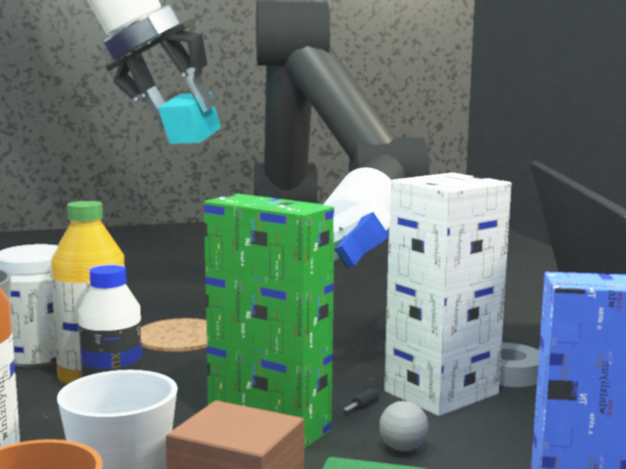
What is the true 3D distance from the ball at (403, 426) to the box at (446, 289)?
roughly 12.1 centimeters
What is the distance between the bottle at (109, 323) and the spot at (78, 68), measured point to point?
roughly 78.6 centimeters
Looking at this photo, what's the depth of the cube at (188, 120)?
roughly 94.0 centimeters
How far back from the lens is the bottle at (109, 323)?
roughly 71.2 centimeters
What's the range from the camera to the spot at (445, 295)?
roughly 68.4 centimeters
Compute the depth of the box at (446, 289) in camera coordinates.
roughly 68.4 centimeters
